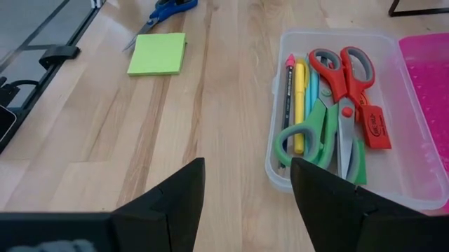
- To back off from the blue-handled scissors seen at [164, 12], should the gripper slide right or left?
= right
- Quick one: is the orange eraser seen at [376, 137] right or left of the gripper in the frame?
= right
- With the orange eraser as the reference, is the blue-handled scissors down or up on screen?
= up
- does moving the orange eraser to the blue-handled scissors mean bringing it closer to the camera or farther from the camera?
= farther
